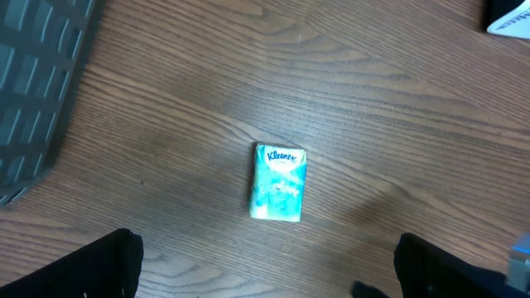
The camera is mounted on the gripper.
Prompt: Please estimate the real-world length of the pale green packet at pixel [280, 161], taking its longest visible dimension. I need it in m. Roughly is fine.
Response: 0.07 metres

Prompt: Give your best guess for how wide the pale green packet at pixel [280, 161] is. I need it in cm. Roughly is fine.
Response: 5 centimetres

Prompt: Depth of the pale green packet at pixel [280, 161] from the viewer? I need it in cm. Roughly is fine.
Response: 27 centimetres

